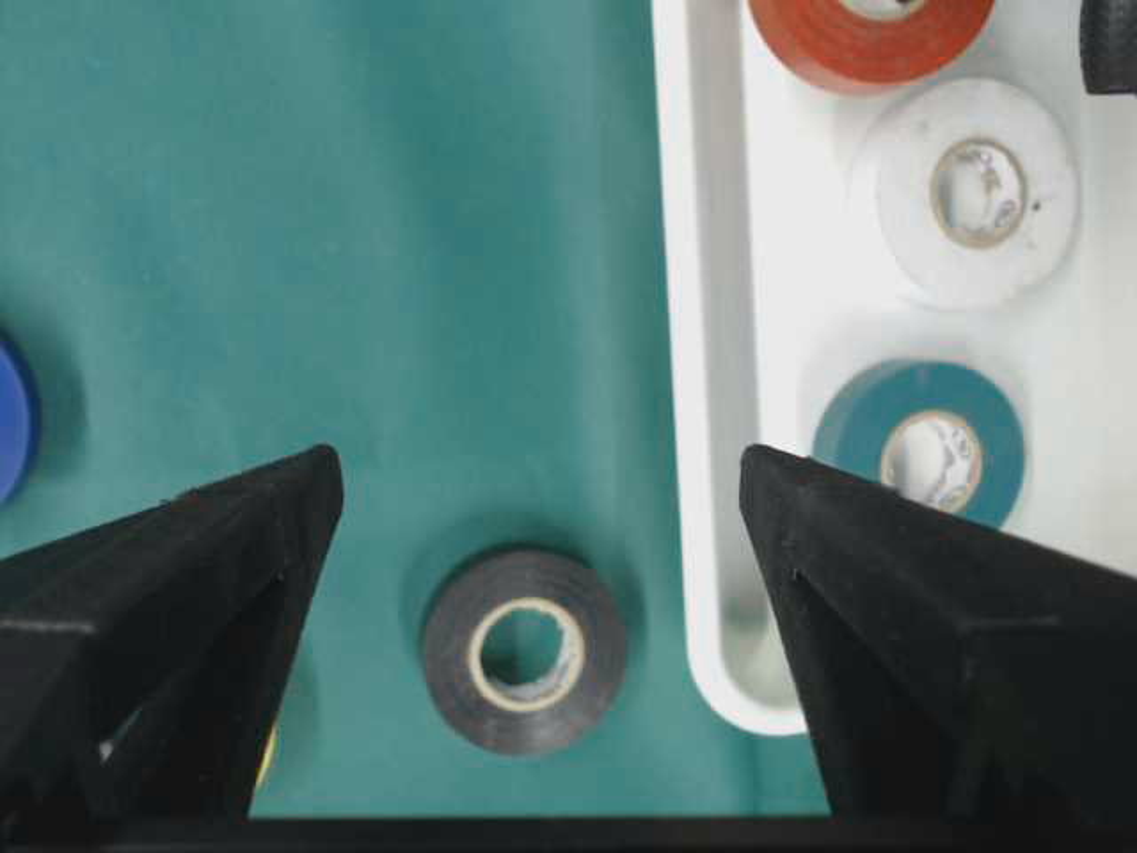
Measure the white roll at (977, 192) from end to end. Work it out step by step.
Physical span ≈ 7.2 cm
Edge pixels: (930, 92), (1022, 288)
Span in the image = √((1022 - 930)² + (288 - 92)²) = 217 px
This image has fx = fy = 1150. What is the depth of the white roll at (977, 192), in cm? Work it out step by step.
Depth = focal length · physical span / span in the image = 1150 · 7.2 / 217 = 38.2 cm
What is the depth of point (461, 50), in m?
0.361
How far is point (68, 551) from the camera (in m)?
0.107
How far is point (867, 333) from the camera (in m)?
0.397
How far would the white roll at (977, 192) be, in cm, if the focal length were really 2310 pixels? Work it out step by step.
Depth = focal length · physical span / span in the image = 2310 · 7.2 / 217 = 76.6 cm
